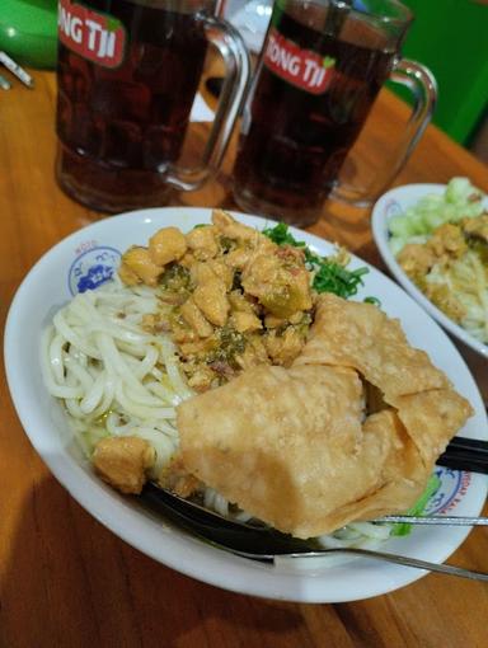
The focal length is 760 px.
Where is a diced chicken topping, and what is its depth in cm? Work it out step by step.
Pixel: (224, 296)
Endpoints: (132, 248), (303, 339)
Span in pixels = √((303 - 132)² + (339 - 248)²) = 194 px
Real span ≈ 9.5 cm
Depth = focal length × real span / span in pixels = 760 × 9.5 / 194 = 37.2 cm
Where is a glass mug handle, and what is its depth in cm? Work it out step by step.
Pixel: (224, 107)
Endpoints: (196, 188), (237, 31)
Span in pixels = √((237 - 196)² + (188 - 31)²) = 162 px
Real span ≈ 9.2 cm
Depth = focal length × real span / span in pixels = 760 × 9.2 / 162 = 43.2 cm
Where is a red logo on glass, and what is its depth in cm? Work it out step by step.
Pixel: (298, 64)
Endpoints: (267, 45), (329, 83)
Span in pixels = √((329 - 267)² + (83 - 45)²) = 73 px
Real span ≈ 4.2 cm
Depth = focal length × real span / span in pixels = 760 × 4.2 / 73 = 43.7 cm
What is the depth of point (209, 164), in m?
0.461
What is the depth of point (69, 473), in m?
0.300
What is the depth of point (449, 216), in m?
0.524
